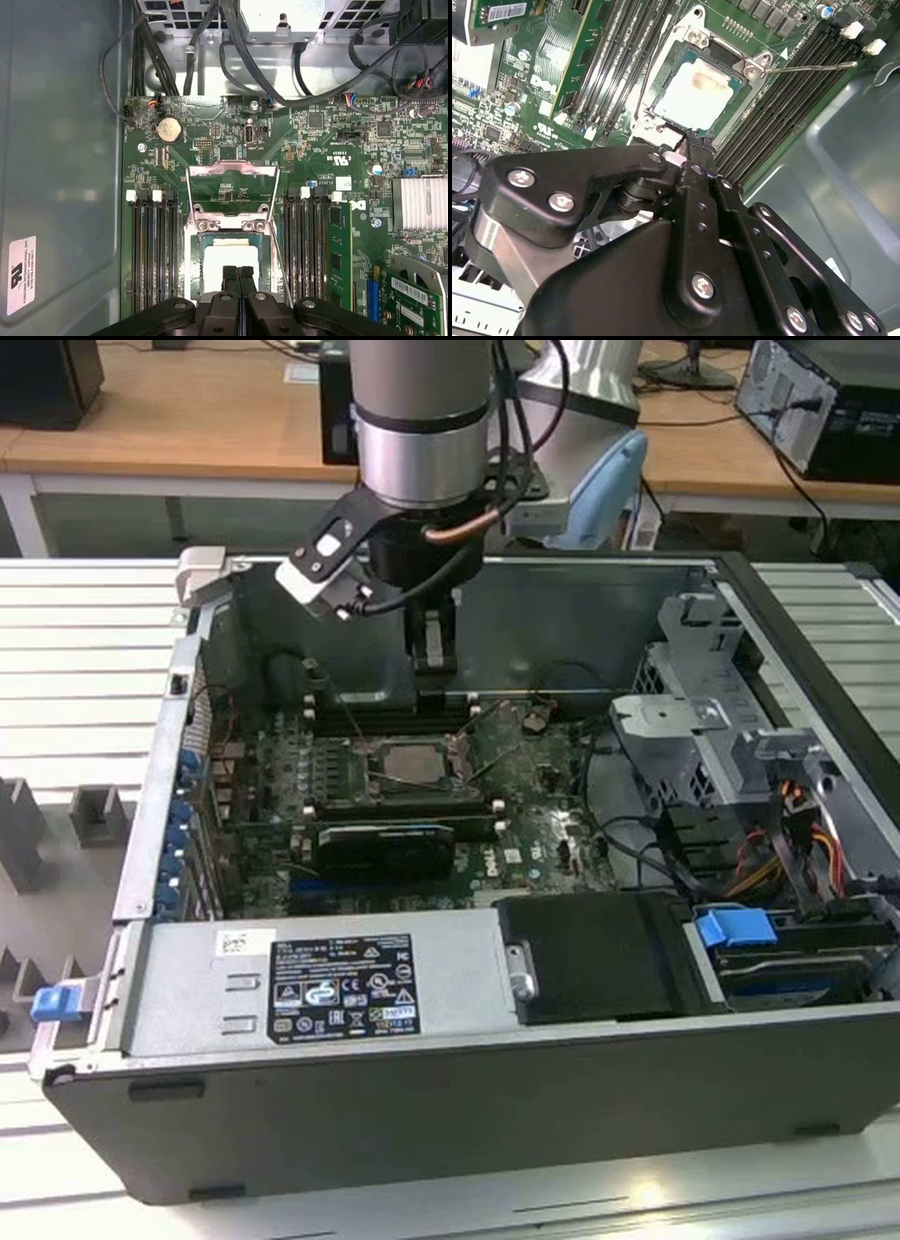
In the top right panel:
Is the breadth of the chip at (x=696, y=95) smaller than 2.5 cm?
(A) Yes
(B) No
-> B
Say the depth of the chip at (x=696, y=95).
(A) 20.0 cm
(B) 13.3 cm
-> A
